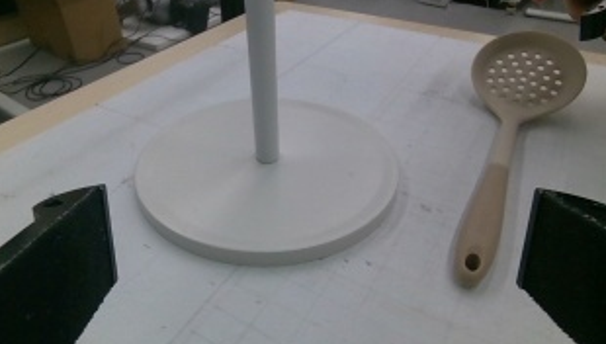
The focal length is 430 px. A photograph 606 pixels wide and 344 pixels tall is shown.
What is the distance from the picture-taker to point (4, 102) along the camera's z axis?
5.337 ft

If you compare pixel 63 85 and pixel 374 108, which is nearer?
pixel 374 108

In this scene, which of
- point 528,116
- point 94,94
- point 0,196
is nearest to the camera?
point 0,196

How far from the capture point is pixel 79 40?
203.7cm

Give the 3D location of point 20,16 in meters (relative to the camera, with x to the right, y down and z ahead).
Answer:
(-1.540, -0.849, 2.212)

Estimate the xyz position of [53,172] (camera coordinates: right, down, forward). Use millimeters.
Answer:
(-209, 1, 341)

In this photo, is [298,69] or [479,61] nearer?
[479,61]

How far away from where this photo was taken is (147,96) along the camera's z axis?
45.8 cm

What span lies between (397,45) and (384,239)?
381 millimetres

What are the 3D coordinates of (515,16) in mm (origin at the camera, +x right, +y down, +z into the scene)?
(1395, -1027, 2911)

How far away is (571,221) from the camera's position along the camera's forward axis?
0.076 metres

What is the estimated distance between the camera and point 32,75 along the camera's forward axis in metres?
1.970

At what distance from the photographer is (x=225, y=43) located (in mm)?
590

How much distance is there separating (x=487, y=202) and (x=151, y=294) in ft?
0.765

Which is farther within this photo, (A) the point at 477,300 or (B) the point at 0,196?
(B) the point at 0,196

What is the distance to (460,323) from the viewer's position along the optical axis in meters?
0.245

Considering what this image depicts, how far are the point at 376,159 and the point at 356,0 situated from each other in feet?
10.026

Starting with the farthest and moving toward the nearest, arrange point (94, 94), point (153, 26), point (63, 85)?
point (153, 26) → point (63, 85) → point (94, 94)

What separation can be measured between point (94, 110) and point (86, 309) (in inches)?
15.84

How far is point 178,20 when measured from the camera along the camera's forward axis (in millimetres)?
2507

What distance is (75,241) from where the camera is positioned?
0.248 feet

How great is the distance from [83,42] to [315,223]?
2.199 meters

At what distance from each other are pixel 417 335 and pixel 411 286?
34mm
